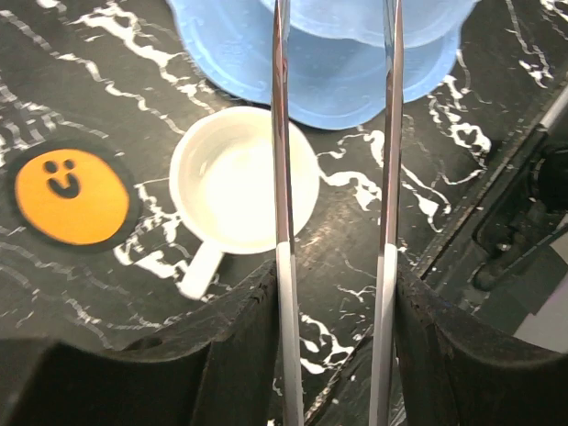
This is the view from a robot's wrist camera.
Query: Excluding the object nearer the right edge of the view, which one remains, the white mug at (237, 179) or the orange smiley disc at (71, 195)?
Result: The orange smiley disc
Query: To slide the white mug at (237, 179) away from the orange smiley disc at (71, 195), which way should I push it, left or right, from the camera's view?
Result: Right
